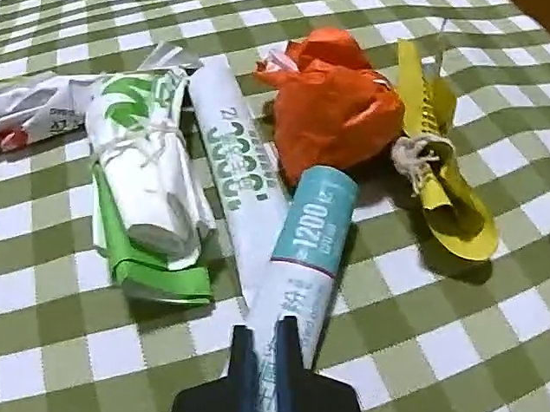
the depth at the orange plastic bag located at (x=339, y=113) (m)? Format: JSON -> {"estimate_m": 0.151}
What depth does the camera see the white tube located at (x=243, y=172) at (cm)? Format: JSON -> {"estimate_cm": 16.7}
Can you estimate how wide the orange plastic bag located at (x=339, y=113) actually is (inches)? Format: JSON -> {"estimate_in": 1.5}
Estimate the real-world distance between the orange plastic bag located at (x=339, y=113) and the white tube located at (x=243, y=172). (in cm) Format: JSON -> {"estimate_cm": 3.6}
